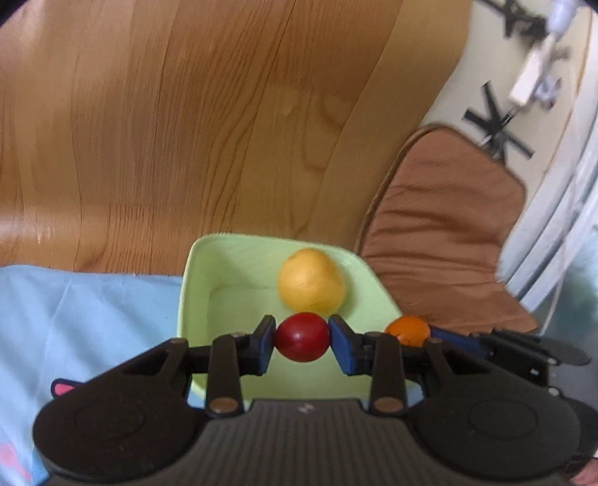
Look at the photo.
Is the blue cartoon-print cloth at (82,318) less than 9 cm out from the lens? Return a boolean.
False

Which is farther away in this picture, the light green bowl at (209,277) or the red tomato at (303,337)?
The light green bowl

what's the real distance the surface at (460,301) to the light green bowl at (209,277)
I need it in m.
About 0.332 m

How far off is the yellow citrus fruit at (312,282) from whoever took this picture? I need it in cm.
About 23.1 cm

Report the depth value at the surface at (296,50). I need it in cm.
About 18.2 cm

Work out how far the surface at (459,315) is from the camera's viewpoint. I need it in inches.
About 12.6 in

